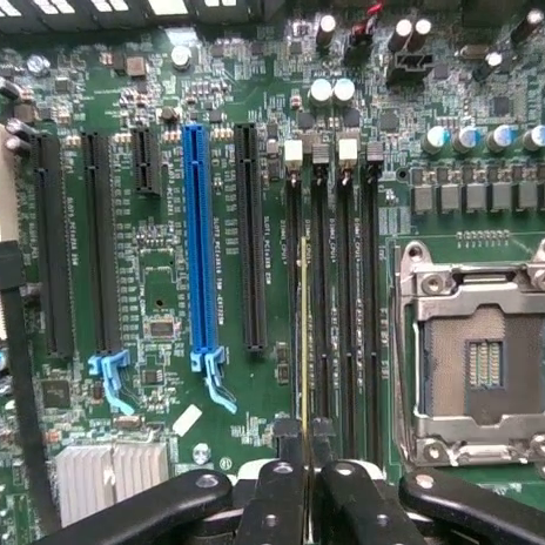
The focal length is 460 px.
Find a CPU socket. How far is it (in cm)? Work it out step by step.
Pixel: (488, 329)
Edges: (484, 264), (489, 462)
Span in pixels = sqrt((489 - 484)**2 + (462 - 264)**2) = 198 px
Actual span ~ 8.3 cm
Distance = focal length * actual span / span in pixels = 460 * 8.3 / 198 = 19.3 cm
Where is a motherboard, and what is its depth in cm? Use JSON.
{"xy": [308, 216], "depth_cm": 18.9}
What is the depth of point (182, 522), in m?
0.09
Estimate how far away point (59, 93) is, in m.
0.19
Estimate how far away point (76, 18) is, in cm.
17.7
